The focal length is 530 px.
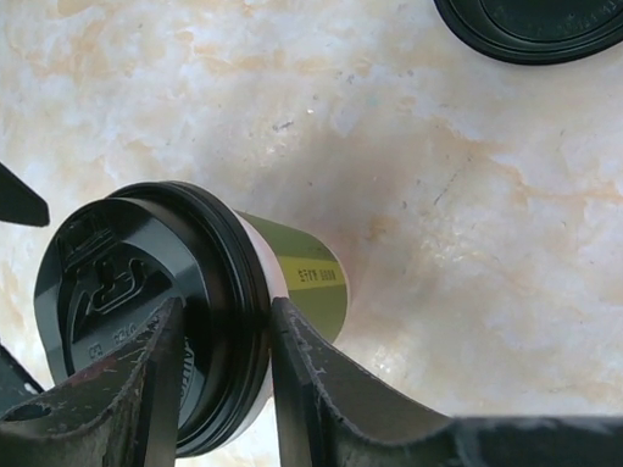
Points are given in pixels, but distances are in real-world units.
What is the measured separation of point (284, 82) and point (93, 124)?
13.7 cm

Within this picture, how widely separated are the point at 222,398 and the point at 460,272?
0.13 metres

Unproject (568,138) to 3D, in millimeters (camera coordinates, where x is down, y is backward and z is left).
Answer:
(-38, -227, -103)

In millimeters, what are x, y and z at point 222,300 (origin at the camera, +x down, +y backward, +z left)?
(19, -146, 25)

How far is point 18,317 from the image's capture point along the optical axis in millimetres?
350

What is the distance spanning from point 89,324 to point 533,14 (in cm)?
20.6

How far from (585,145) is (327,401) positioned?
189 millimetres

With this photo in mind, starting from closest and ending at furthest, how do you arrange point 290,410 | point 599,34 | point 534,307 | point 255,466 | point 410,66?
point 290,410, point 599,34, point 534,307, point 410,66, point 255,466

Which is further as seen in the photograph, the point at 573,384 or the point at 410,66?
the point at 410,66

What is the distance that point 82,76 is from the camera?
33.1cm

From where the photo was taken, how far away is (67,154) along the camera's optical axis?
1.098 ft

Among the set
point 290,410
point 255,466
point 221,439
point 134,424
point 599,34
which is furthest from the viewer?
point 255,466

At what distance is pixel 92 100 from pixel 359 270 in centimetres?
20.7

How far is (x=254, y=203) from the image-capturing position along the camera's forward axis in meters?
0.28

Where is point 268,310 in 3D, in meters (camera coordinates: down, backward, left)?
(0.022, -0.150, 0.013)

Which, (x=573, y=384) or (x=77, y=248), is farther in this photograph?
(x=573, y=384)

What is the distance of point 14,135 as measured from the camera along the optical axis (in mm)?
356

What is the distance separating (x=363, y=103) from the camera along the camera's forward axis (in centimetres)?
25.9

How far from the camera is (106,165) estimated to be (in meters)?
0.32

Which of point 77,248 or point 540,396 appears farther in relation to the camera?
point 540,396

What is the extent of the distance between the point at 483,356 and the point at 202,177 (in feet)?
0.55

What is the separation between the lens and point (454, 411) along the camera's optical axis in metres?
0.24

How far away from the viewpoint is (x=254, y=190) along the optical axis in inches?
11.04
